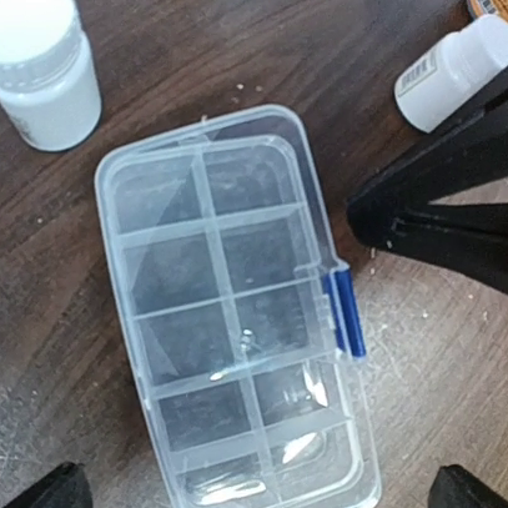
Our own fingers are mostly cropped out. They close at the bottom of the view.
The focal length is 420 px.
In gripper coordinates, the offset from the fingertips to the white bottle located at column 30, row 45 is 5.8 centimeters to the left, 10.5 centimeters up and 3.5 centimeters forward.
